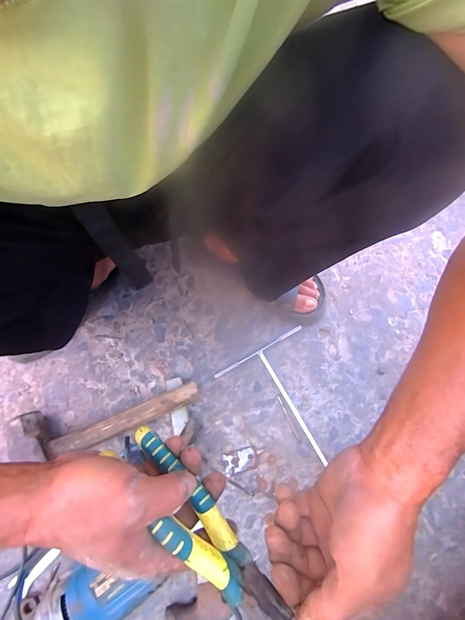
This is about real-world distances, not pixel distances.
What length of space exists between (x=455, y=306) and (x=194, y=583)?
49.2 centimetres

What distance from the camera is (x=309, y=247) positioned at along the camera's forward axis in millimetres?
322

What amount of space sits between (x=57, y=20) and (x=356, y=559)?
0.342 meters

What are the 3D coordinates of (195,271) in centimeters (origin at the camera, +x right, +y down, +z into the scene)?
(-7.4, -7.6, 60.0)

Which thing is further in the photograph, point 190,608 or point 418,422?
point 190,608

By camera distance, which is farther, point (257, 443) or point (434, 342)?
point (257, 443)

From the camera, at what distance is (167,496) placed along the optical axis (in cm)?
20.2

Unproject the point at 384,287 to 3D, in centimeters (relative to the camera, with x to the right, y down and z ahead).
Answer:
(29.9, -4.4, 59.3)

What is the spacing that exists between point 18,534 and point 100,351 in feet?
1.296

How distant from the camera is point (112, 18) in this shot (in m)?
0.139

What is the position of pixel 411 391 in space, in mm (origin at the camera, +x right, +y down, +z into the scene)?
(137, 63, 232)

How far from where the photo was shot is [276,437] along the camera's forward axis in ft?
1.633

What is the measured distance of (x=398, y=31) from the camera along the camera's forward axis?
0.149 metres

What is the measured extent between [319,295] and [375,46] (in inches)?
16.49

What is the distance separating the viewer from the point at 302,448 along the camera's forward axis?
494mm

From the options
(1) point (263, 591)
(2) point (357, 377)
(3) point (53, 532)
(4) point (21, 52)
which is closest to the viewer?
(4) point (21, 52)

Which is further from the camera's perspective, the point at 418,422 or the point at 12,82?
the point at 418,422

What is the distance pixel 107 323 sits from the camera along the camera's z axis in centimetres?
57.0

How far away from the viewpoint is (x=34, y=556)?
1.431 ft

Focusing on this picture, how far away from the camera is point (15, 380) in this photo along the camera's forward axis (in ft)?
1.764

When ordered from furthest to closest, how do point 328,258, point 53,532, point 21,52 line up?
point 328,258
point 53,532
point 21,52

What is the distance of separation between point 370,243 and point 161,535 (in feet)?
0.929

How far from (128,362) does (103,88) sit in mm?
455
